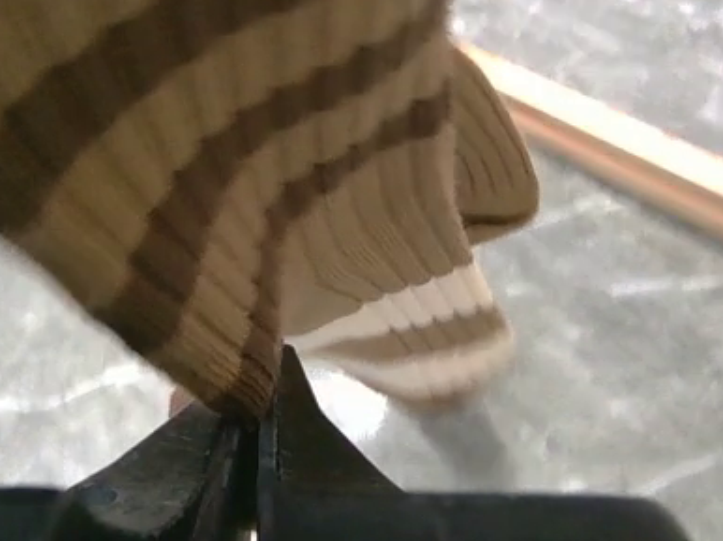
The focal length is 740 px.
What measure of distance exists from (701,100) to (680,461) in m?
0.18

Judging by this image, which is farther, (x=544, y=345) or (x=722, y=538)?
(x=544, y=345)

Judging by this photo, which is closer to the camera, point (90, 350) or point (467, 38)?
point (90, 350)

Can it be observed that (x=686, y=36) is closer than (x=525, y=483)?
No

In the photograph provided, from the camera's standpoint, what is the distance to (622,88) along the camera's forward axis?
1.267 feet

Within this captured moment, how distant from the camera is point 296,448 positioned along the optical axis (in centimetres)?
9.1

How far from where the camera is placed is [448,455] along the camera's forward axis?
0.31 metres

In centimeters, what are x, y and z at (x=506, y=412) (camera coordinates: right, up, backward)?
(6.0, -5.9, -31.5)

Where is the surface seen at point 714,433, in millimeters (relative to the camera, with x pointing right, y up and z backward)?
(136, -63, -299)

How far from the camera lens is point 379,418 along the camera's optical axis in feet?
1.05

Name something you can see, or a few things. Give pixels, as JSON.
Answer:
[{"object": "brown-and-tan striped sock", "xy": [199, 163]}]

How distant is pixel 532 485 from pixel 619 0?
0.27 metres

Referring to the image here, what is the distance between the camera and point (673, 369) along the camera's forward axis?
31.3 cm

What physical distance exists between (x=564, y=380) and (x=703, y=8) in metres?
0.22

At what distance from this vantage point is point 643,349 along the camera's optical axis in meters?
0.32

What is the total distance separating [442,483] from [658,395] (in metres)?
0.09

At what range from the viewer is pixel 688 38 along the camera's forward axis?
396 mm

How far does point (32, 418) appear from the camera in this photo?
0.34 m
